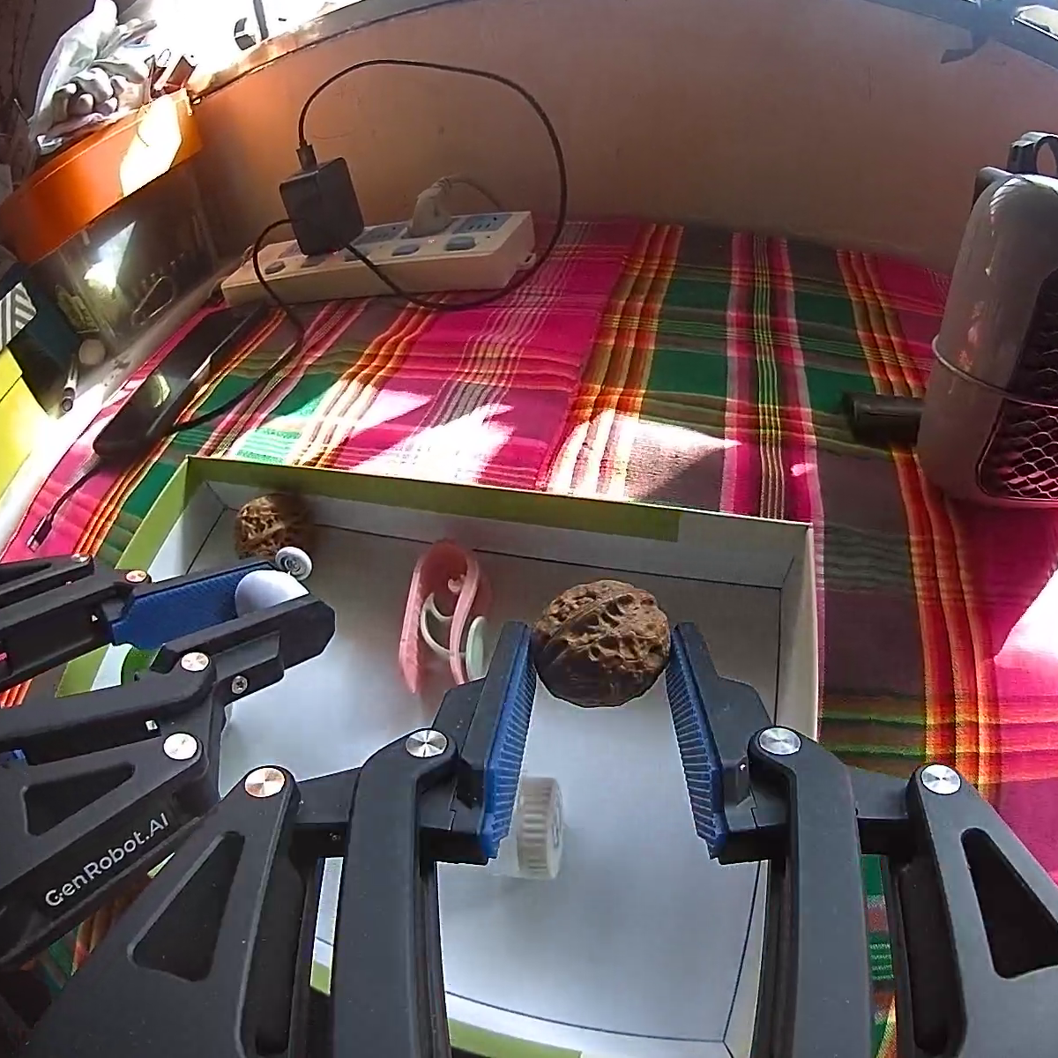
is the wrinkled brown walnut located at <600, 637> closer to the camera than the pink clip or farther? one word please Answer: closer
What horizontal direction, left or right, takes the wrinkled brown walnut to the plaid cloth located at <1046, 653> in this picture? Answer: right
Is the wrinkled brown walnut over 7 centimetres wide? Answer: no
